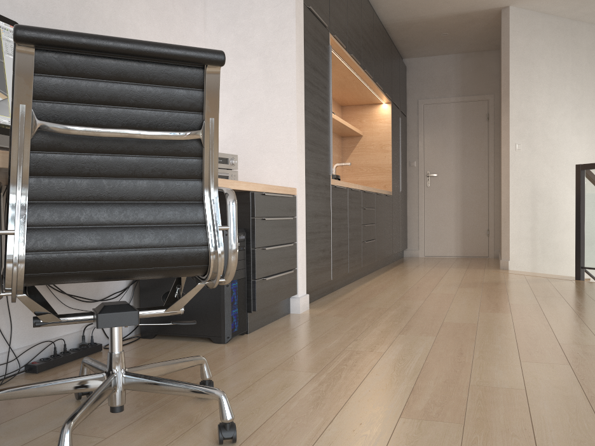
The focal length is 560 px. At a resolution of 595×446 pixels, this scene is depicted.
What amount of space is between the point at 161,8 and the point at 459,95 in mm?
5245

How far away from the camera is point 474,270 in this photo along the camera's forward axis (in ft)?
18.8

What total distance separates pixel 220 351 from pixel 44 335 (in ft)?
2.33

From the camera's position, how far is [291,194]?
3273 millimetres

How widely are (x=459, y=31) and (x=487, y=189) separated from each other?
2.05 metres

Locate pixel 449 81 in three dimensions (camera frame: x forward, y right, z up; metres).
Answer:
(7.47, 2.02, 1.89)

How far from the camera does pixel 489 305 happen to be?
11.6ft

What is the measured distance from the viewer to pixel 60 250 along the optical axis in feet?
4.38

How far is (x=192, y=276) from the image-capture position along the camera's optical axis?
1.54 meters

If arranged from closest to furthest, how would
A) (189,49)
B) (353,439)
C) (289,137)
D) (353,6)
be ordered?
1. (189,49)
2. (353,439)
3. (289,137)
4. (353,6)

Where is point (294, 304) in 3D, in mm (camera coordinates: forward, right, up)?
(3363, -21, -488)

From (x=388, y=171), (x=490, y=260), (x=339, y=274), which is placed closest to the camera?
(x=339, y=274)

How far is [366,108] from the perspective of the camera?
661cm

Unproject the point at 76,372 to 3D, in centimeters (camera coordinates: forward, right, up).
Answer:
(214, -84, -57)

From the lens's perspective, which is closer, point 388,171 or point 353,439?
point 353,439

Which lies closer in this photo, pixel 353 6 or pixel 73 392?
pixel 73 392

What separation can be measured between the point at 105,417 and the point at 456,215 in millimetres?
6434

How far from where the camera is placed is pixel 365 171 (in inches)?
261

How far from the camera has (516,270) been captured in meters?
5.66

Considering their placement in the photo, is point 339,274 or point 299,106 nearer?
point 299,106

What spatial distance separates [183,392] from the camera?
1.46 meters

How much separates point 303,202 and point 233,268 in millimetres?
1986

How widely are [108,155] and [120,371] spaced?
582mm
